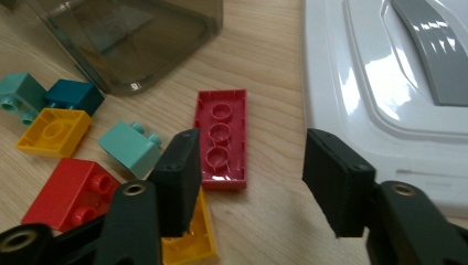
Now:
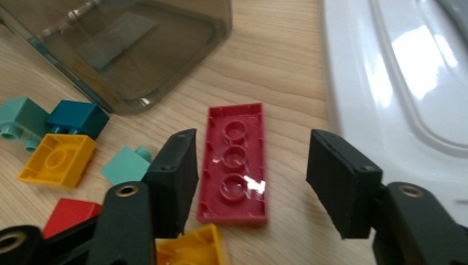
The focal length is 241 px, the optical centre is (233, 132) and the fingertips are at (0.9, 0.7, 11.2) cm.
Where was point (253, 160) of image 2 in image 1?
[236, 136]
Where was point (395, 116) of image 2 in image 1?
[359, 112]
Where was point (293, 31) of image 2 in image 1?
[276, 33]
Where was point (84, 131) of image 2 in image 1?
[81, 107]
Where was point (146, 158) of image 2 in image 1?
[141, 132]
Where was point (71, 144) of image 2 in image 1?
[67, 119]
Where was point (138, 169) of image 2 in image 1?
[133, 140]
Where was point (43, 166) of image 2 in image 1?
[40, 136]
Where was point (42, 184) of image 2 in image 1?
[39, 153]
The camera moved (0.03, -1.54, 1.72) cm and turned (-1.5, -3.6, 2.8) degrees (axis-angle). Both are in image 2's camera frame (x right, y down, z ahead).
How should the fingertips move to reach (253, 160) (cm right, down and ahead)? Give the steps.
Match in image 1: (236, 136)
Lens distortion: small
With the camera's turn undone = (236, 136) rotated by (1.5, 3.6, -2.8) degrees = (251, 129)
Shift in y = 129 - 160 = -31 px
Pixels from centre = 129 - 132 = -3 px
Depth = (focal length × move down - pixels from centre × move ahead) / shift = (241 × (-1.54) - (-3) × 1.72) / (-31) = (-371.14 - (-5.16)) / (-31) = -365.98 / (-31) = 11.8 cm
Right of the camera = (x - centre x) × depth / focal length = (253 - 233) × 11.8 / 241 = 1.0 cm
Down from the camera = (y - centre y) × depth / focal length = (160 - 132) × 11.8 / 241 = 1.4 cm
Offset = (right, down, depth) - fingertips = (1.0, 1.4, 11.8) - (0.9, 0.7, 11.2) = (0.1, 0.7, 0.6) cm
Between the fingers? yes
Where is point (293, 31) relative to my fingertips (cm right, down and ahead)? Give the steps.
Match in image 1: (276, 33)
Lens distortion: small
With the camera's turn undone = (276, 33) rotated by (1.5, 3.6, -2.8) degrees = (287, 22)
Shift in y = 22 - 31 = -9 px, too small to triangulate
Depth ≈ 18.7 cm
Right of the camera = (x - centre x) × depth / focal length = (293 - 233) × 18.7 / 241 = 4.7 cm
Down from the camera = (y - centre y) × depth / focal length = (31 - 132) × 18.7 / 241 = -7.8 cm
Offset = (right, down, depth) - fingertips = (4.7, -7.8, 18.7) - (0.9, 0.7, 11.2) = (3.8, -8.5, 7.5) cm
Between the fingers? no
